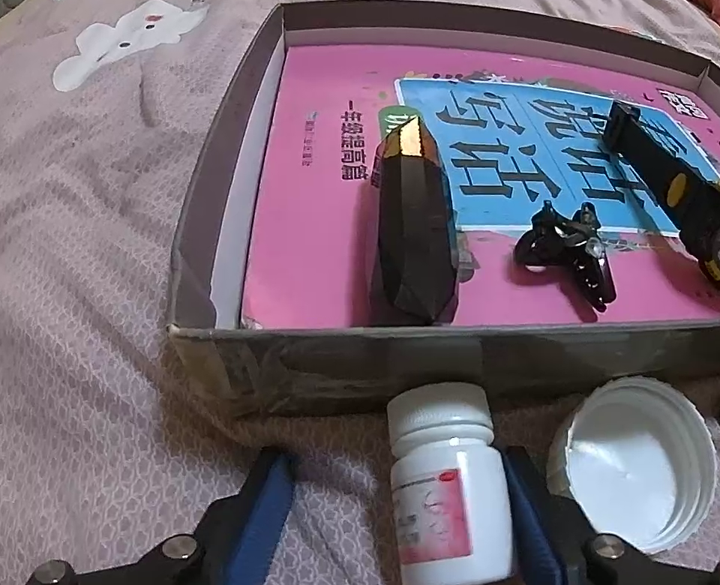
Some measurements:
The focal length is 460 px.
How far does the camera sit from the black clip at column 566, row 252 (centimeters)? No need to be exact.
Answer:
13 cm.
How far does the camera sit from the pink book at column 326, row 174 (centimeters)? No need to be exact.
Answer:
16 cm.
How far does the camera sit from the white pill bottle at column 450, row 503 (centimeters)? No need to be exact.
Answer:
9 cm.
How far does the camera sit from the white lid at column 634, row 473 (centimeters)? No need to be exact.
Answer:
10 cm.
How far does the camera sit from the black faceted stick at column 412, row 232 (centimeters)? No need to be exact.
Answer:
12 cm.
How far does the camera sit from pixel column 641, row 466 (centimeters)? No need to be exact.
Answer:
10 cm.
